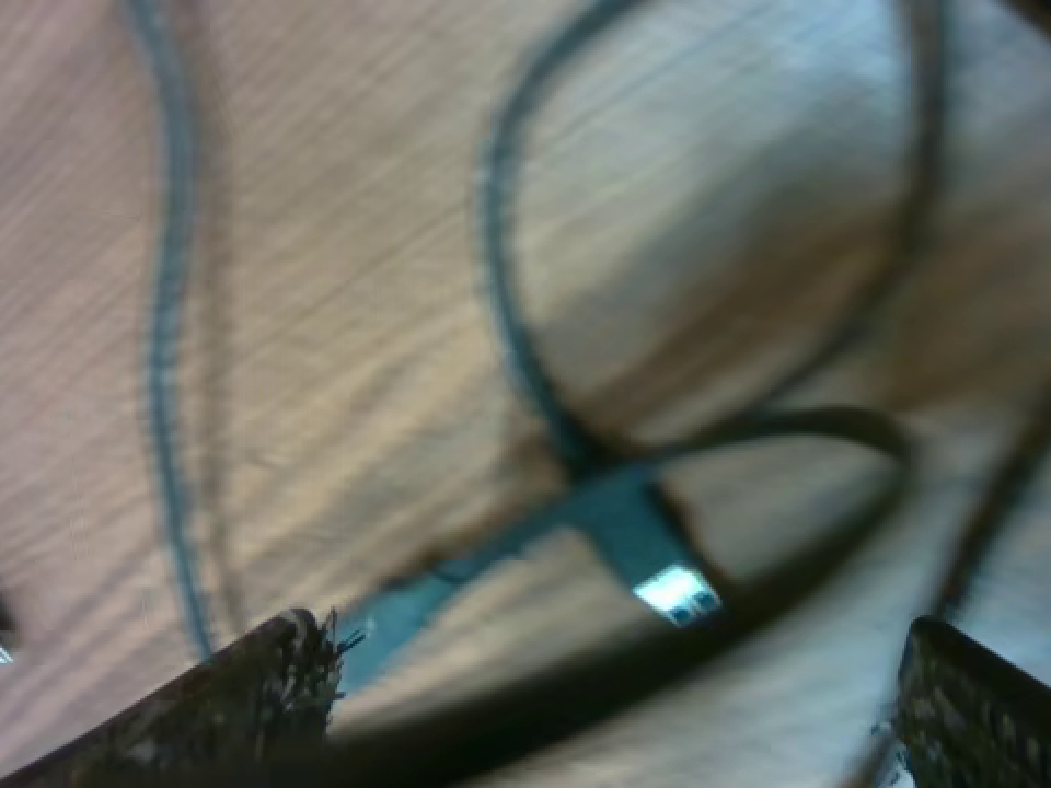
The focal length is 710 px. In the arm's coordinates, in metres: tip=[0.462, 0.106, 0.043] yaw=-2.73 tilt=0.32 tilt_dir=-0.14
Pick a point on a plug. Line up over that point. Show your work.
Plug: pixel (664, 581)
Spot straight below the gripper: (693, 506)
Error right in the picture: about -0.005 m
Error up in the picture: about -0.015 m
Picture right, in the arm's axes = (cos(yaw), sin(yaw)) = (cos(-2.73), sin(-2.73)) = (-0.916, -0.400)
Picture up, in the arm's axes = (-sin(yaw), cos(yaw)) = (0.400, -0.916)
Move = error right * picture right + error up * picture up = -0.005 * (-0.916, -0.400) + (-0.015) * (0.400, -0.916) = (-0.001, 0.016) m
Goal = tip + move = (0.462, 0.106) + (-0.001, 0.016) = (0.461, 0.122) m
Length of the move = sqrt((-0.001)^2 + 0.016^2) = 0.016 m
Lined up already (within 0.02 m)? 0.016 < 0.02, so yes
